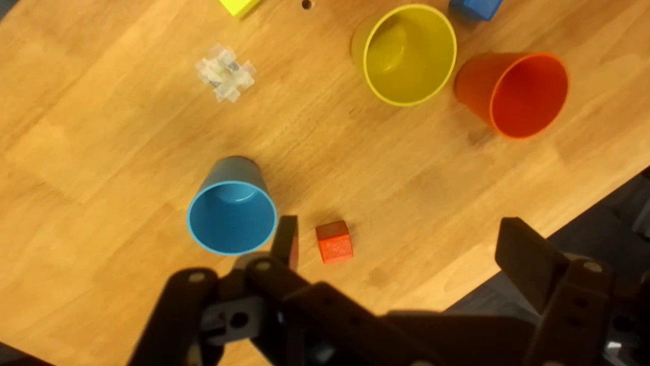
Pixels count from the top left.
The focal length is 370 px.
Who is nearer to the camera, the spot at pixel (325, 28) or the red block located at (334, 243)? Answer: The spot at pixel (325, 28)
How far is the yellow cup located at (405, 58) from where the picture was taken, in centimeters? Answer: 36.6cm
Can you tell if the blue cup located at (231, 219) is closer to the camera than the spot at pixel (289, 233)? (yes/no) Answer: No
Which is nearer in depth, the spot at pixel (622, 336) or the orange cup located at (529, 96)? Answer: The spot at pixel (622, 336)
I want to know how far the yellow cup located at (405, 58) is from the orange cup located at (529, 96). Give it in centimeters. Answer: 13.1cm
